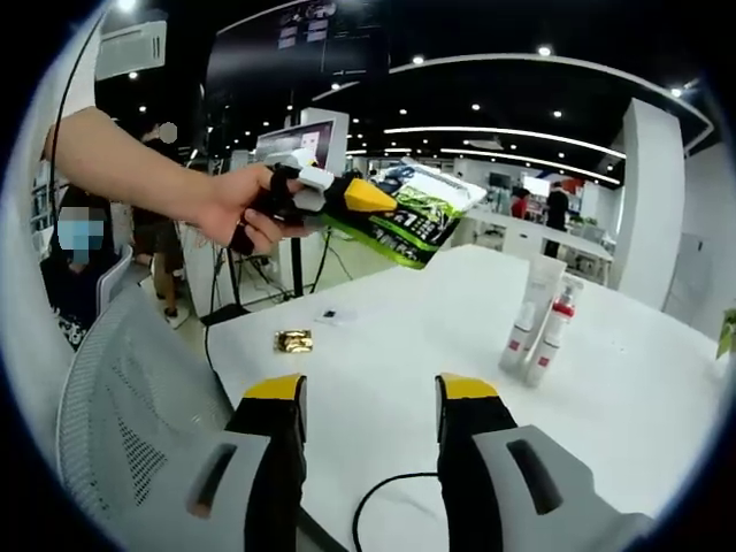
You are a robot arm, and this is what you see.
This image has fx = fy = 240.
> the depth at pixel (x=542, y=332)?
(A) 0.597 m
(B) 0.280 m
(B)
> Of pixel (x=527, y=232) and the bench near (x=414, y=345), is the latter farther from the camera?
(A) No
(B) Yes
(A)
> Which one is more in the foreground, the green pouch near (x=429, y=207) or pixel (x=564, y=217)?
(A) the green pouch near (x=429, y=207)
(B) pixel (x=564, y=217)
(A)
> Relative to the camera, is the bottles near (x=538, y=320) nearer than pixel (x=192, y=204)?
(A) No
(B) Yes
(A)
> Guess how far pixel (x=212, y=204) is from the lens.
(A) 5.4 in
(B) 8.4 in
(B)
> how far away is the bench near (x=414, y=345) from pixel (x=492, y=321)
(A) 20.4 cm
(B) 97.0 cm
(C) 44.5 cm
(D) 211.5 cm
(A)
